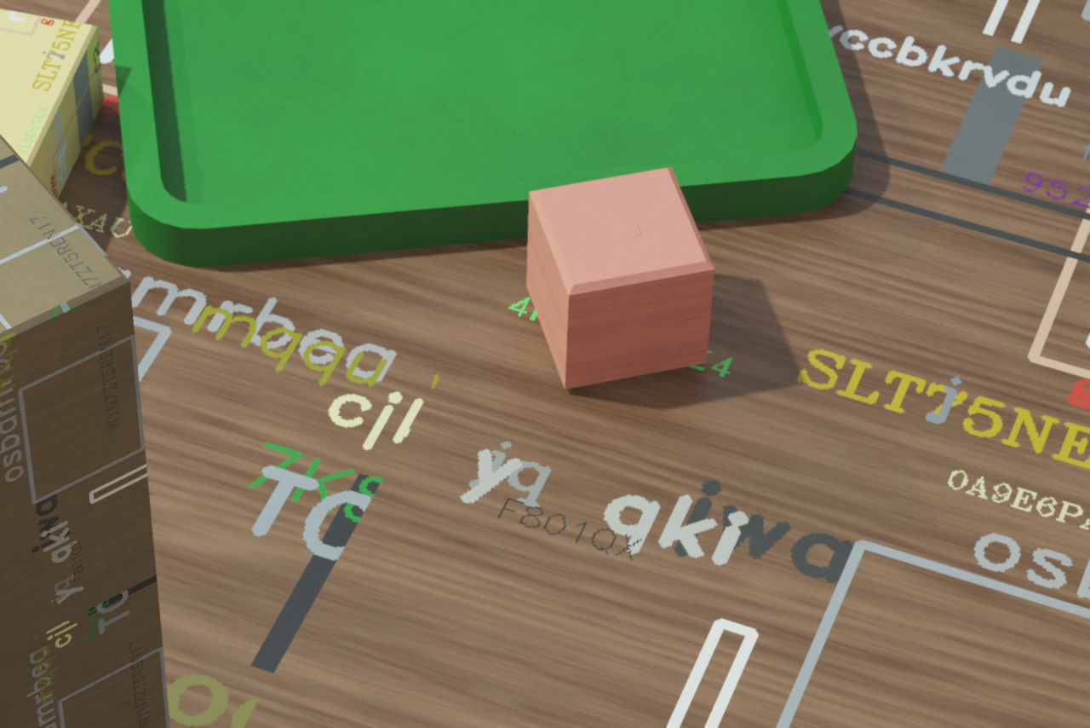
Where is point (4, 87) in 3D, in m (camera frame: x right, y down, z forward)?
(-0.111, -0.057, 0.717)

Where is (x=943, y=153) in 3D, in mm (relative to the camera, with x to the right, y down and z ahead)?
(85, -45, 743)

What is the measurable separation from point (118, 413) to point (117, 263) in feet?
0.793

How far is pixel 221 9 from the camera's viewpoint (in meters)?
0.764

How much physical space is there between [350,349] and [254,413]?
0.084 feet

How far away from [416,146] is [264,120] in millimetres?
33

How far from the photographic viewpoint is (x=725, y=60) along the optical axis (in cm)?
75.7

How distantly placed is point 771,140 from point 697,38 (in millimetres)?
35

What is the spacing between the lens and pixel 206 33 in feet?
2.489

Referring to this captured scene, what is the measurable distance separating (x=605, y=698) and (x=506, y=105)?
0.516ft

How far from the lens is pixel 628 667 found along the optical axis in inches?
25.47

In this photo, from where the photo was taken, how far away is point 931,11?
0.774 metres

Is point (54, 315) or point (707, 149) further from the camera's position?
point (707, 149)

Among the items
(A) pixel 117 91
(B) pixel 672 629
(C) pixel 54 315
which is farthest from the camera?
(A) pixel 117 91

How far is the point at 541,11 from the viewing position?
76.6 centimetres

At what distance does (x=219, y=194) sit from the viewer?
2.378ft

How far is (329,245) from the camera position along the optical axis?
0.715 metres

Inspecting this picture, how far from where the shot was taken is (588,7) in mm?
767

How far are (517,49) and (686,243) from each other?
0.311 ft

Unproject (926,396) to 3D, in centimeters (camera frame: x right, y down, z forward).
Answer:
(7.6, 0.7, 69.5)

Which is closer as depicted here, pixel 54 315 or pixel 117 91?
pixel 54 315

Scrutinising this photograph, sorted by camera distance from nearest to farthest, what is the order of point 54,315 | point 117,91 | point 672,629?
1. point 54,315
2. point 672,629
3. point 117,91
